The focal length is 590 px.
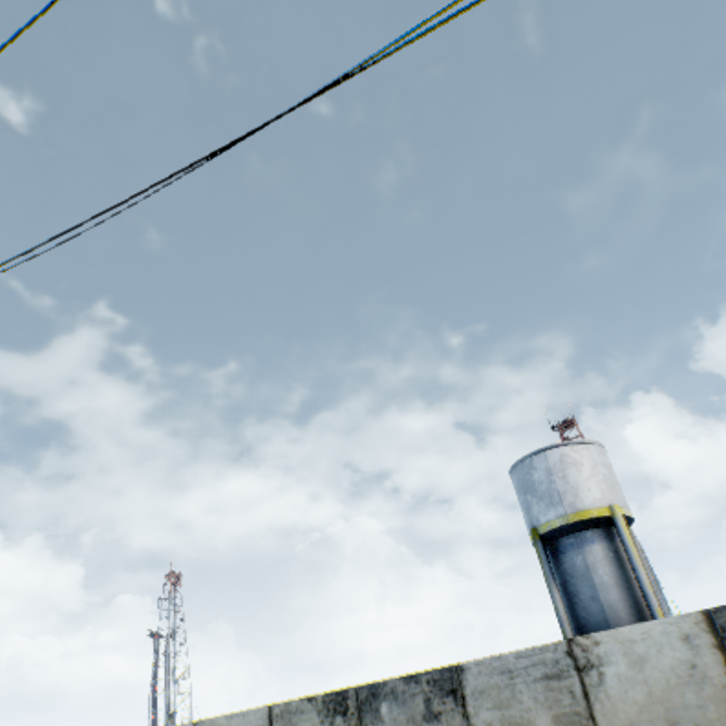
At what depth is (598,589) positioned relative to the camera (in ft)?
70.8

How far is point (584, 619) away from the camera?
70.8 ft

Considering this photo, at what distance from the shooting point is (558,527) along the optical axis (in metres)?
22.9

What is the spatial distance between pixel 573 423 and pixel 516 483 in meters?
56.3

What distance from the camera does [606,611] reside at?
21159 mm

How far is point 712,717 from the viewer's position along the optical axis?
490cm

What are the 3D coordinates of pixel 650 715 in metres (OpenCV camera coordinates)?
(2.52, 3.14, 5.11)

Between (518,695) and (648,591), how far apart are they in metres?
18.2

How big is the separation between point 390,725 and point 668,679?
2814 millimetres

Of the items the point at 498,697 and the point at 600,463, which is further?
the point at 600,463

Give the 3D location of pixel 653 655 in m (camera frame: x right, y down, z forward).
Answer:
(2.63, 2.69, 5.29)

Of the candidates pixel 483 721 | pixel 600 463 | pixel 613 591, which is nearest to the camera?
pixel 483 721

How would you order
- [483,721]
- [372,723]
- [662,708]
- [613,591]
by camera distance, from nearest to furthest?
[662,708]
[483,721]
[372,723]
[613,591]

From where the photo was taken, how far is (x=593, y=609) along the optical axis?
70.3 ft

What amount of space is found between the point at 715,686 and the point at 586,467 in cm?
1968

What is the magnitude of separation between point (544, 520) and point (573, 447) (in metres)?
3.24

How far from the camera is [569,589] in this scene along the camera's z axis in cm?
2238

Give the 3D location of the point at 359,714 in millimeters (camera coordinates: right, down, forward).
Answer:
(-50, 3934, 6327)

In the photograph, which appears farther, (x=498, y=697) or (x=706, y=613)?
(x=498, y=697)

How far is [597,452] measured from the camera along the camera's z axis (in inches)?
958

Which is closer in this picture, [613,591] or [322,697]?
[322,697]

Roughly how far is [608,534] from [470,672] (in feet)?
62.1

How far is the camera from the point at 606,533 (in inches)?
891
